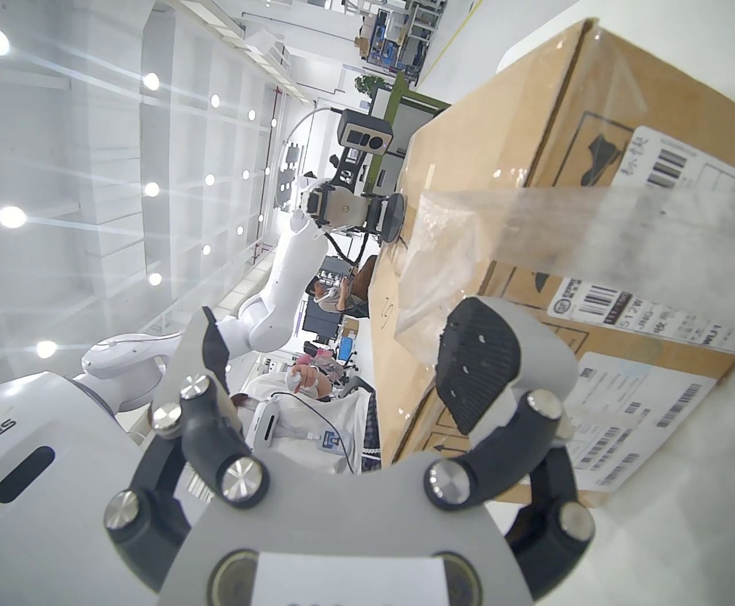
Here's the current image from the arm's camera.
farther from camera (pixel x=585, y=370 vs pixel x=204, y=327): pixel x=585, y=370
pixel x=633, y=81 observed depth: 7.8 centimeters
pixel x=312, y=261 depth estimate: 50.4 centimeters
